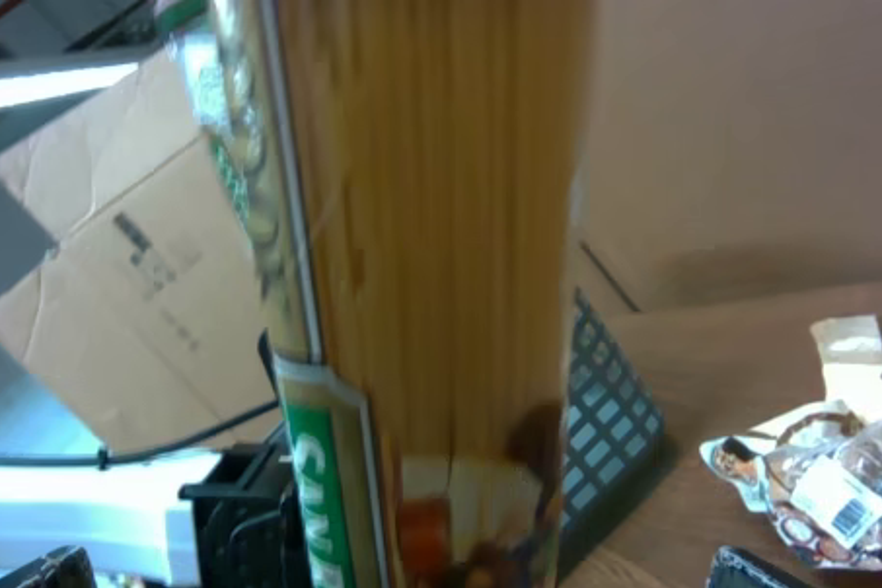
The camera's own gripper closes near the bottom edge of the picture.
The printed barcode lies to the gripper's right.
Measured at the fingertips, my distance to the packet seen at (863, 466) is 0.45 m.
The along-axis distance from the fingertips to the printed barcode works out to 0.25 m.
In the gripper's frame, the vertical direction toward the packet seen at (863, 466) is down.
